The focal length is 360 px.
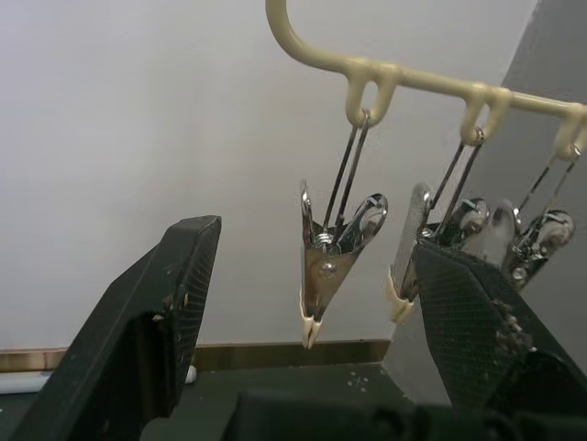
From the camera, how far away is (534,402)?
6.3 centimetres

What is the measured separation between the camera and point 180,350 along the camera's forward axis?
69mm

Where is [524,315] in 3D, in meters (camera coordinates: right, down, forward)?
(0.044, 0.018, 0.069)

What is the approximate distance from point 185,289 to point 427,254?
64mm

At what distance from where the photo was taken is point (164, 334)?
0.064 m

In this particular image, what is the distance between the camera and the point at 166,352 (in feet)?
0.218

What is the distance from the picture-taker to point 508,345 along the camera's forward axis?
0.064 m

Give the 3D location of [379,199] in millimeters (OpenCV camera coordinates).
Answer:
(38, -9, 159)

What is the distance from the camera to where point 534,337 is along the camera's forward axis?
6.4 centimetres

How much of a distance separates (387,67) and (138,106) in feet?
1.542

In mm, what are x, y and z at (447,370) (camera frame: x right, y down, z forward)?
(35, 33, 81)

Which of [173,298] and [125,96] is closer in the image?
[173,298]

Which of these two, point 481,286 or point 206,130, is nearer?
point 481,286

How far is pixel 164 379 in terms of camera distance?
0.226ft

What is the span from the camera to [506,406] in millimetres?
66

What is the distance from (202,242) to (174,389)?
30 mm

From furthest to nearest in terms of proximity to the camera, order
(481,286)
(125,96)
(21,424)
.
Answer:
(125,96) → (481,286) → (21,424)

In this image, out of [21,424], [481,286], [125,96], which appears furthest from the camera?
[125,96]

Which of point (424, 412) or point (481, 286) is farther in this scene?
point (481, 286)

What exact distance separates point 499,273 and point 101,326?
81 mm

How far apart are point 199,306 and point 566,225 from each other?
0.220m

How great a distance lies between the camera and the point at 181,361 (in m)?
0.071

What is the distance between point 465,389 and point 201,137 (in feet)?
1.814
